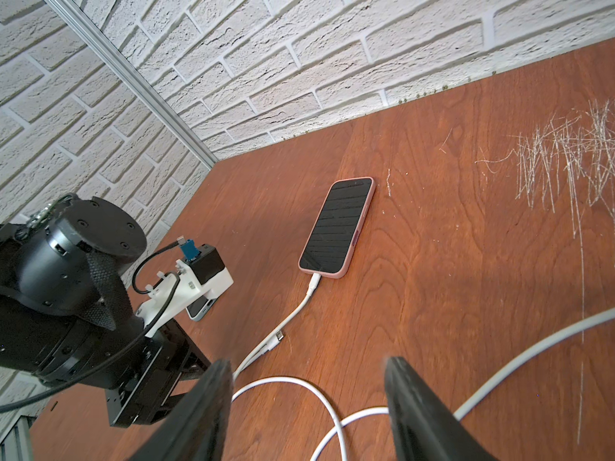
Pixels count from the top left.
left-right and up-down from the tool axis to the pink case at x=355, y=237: 0.055 m right; 0.073 m down
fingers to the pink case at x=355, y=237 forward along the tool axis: 0.230 m
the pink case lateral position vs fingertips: 0.055 m right
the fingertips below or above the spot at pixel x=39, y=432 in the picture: above
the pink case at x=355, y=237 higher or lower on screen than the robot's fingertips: higher
